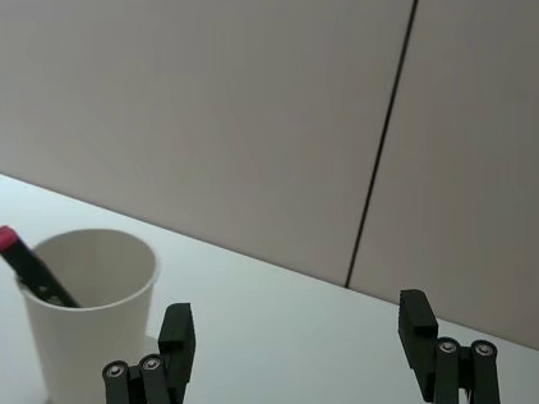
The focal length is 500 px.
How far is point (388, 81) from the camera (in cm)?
43.7
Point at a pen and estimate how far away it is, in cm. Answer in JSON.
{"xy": [30, 269], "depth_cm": 29.9}
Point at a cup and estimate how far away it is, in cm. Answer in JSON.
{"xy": [106, 269], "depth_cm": 37.0}
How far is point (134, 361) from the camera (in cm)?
34.9
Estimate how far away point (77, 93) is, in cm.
55.6
